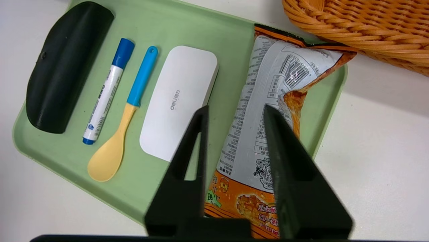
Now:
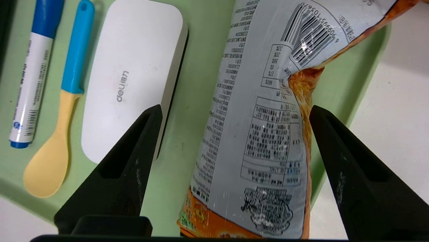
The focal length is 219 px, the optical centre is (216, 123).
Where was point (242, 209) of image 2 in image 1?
[254, 174]
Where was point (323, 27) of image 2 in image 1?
[301, 67]
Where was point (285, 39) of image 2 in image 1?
[281, 72]
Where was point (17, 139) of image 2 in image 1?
[88, 137]
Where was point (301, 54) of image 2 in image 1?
[290, 81]
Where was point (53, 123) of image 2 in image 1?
[114, 128]
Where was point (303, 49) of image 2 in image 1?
[291, 79]
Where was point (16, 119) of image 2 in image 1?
[90, 122]
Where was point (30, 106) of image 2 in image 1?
[101, 114]
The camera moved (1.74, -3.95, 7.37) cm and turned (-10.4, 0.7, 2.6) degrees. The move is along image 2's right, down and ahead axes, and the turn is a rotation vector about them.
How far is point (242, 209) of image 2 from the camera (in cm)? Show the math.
Match in image 1: (254, 174)
Lens distortion: small
With the camera's turn undone = (254, 174) rotated by (10.4, -0.7, -2.6) degrees = (252, 132)
Shift in y = 132 - 209 = -77 px
Pixels from centre = 132 - 123 = 9 px
Depth = (focal length * move down - pixels from centre * move ahead) / shift = (219 * (-3.95) - 9 * 7.37) / (-77) = (-865.05 - 66.33) / (-77) = -931.38 / (-77) = 12.1 cm
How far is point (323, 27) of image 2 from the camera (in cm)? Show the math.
Match in image 1: (301, 67)
Lens distortion: small
With the camera's turn undone = (301, 67) rotated by (10.4, -0.7, -2.6) degrees = (300, 18)
Shift in x = 300 - 323 = -23 px
Pixels from centre = 300 - 216 = 84 px
Depth = (focal length * move right - pixels from centre * move ahead) / shift = (219 * 1.74 - 84 * 7.37) / (-23) = (381.06 - 619.08) / (-23) = -238.02 / (-23) = 10.3 cm
